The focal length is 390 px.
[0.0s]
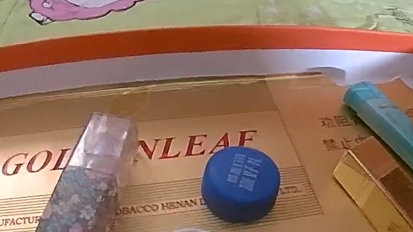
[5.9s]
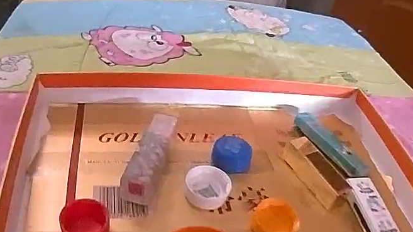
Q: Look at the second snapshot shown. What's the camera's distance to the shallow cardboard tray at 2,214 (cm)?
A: 19.8
